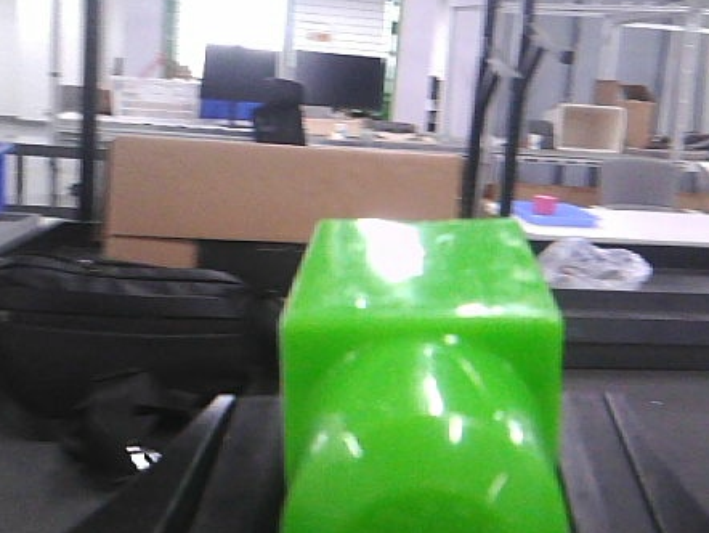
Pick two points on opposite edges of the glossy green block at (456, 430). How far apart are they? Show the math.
Physical span ≈ 3.1 cm
Edges: (284, 430), (559, 430)
Apparent span = 559 − 284 = 275 px
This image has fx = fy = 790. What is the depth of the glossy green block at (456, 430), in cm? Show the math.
Distance from the camera = focal length × physical span ÷ apparent span = 790 × 3.1 ÷ 275 = 8.9 cm
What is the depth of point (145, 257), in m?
0.953
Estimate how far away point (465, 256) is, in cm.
10.5
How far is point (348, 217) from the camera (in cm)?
98.6
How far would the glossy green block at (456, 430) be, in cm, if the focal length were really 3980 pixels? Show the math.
Distance from the camera = focal length × physical span ÷ apparent span = 3980 × 3.1 ÷ 275 = 44.9 cm
